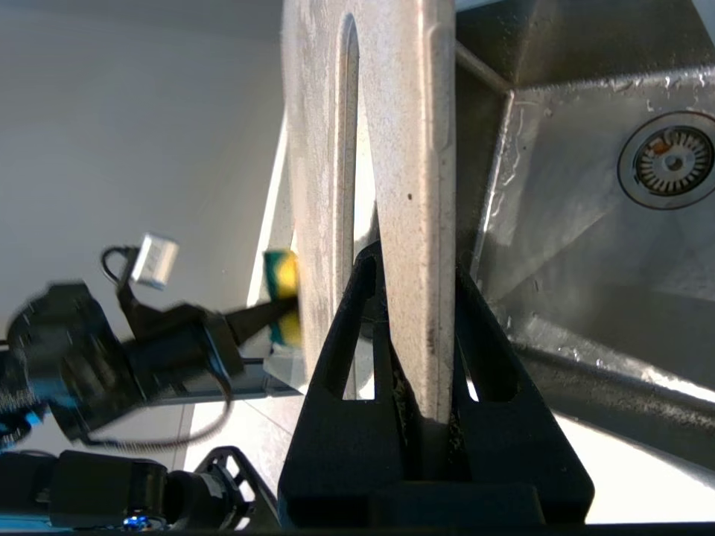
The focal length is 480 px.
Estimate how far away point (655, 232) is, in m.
0.554
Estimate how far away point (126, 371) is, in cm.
38.1
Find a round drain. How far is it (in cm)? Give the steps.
Pixel: (675, 153)
Endpoints: (674, 113), (674, 208)
Size in the image = 208 - 113 = 95 px
Real size ≈ 11.1 cm
Depth = focal length × real size / size in the image = 480 × 11.1 / 95 = 56.1 cm
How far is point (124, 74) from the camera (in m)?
0.550
